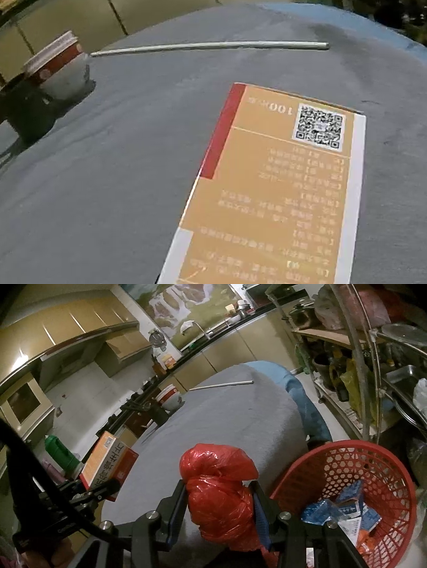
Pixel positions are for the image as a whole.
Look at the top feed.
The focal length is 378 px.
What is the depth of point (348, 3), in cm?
102.8
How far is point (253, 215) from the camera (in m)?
0.092
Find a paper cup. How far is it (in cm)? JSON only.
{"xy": [57, 66], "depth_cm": 52.6}
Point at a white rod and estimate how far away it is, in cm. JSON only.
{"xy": [270, 44], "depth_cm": 49.4}
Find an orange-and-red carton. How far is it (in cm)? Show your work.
Location: (270, 220)
Endpoints: (185, 204), (355, 243)
Size in pixels = √((355 − 185)² + (243 − 204)²) = 174 px
True size ≈ 4.3 cm
Depth = focal length × true size / size in pixels = 378 × 4.3 / 174 = 9.3 cm
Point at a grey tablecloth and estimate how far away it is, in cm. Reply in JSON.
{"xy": [78, 208], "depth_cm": 37.8}
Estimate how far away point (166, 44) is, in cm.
62.5
